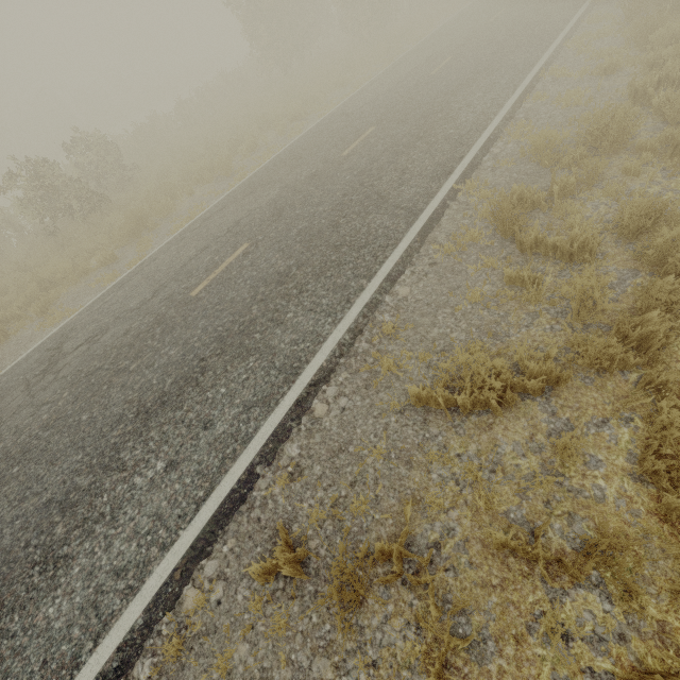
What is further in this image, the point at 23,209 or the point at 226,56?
the point at 226,56

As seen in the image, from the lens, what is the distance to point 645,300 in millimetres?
3643

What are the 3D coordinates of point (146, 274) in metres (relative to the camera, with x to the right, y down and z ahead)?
(-4.87, -1.64, 8.53)

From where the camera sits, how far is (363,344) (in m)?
4.92

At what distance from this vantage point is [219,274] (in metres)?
7.16

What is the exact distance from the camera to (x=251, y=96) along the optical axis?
21.6 metres

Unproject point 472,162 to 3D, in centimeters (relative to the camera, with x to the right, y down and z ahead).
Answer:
(283, -381, 727)

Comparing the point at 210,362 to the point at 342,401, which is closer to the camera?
the point at 342,401

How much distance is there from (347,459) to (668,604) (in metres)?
2.76

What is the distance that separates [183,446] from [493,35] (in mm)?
17316

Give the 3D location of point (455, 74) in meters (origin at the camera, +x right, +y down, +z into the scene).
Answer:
(3.79, -8.70, 11.16)

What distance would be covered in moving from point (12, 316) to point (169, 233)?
488 centimetres

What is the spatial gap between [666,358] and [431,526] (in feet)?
9.08

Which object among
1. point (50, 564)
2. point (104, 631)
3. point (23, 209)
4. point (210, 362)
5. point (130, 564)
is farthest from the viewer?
point (23, 209)

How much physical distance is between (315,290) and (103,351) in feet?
14.3

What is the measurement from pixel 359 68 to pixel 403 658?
22.4 m

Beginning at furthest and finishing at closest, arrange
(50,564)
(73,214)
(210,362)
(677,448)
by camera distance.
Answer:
(73,214) → (210,362) → (50,564) → (677,448)

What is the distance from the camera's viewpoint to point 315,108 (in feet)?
49.2

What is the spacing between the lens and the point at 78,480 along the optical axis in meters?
4.61

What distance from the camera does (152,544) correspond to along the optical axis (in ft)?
12.3

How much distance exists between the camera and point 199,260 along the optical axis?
7.96 metres

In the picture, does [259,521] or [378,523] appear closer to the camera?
[378,523]

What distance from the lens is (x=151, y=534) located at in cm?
382
